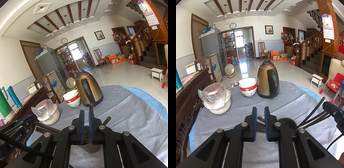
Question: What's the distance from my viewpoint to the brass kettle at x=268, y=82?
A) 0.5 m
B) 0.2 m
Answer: A)

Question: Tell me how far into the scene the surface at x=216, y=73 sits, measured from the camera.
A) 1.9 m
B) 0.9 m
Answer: A)

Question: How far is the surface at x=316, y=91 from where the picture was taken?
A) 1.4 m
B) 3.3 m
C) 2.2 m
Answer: A)

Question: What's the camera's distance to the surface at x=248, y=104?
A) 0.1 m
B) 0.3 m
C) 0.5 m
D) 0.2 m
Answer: C)

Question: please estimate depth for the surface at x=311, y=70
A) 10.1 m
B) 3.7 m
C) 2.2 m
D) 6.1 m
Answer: C)

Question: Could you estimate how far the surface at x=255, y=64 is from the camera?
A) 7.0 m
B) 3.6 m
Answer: B)

